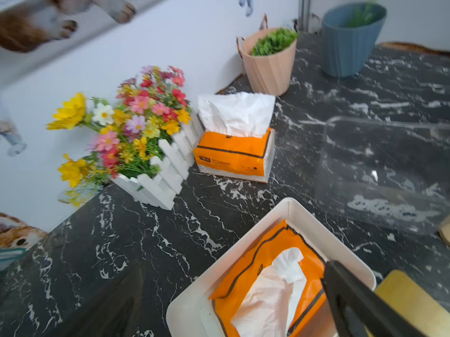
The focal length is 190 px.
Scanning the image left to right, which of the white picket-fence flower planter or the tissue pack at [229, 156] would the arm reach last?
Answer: The tissue pack
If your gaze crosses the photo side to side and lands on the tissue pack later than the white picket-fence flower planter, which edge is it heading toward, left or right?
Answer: Right
